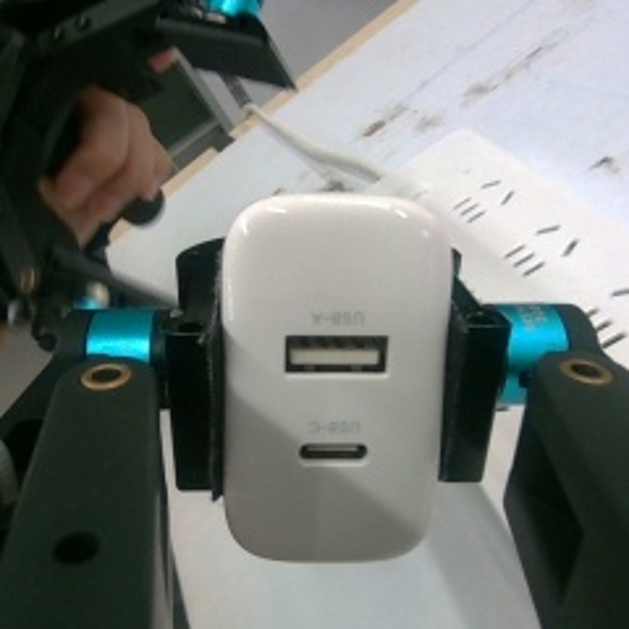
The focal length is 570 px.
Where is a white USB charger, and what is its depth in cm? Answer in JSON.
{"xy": [336, 368], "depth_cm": 8.9}
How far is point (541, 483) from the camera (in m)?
0.071
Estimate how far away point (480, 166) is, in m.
0.257
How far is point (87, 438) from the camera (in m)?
0.061
